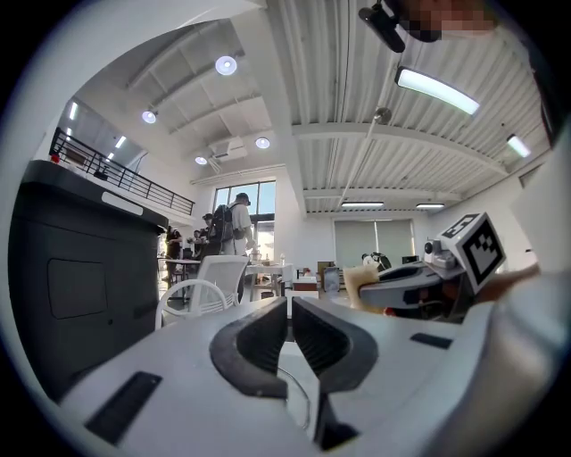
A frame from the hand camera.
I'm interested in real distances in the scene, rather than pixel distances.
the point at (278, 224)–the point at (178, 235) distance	3.49 m
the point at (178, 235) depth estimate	3.32 m
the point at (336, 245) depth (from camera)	4.98 m
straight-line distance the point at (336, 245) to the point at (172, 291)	5.25 m
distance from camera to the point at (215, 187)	6.18 m
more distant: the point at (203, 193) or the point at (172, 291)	The point at (203, 193)
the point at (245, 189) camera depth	6.00 m
